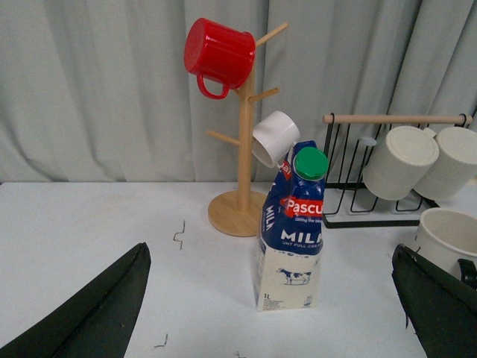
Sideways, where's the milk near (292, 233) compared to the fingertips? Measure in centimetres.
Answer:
4.4 centimetres to the right
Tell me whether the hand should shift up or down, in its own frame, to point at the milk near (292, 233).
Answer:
down
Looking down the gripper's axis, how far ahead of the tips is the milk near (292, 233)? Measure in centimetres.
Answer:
14.8 centimetres
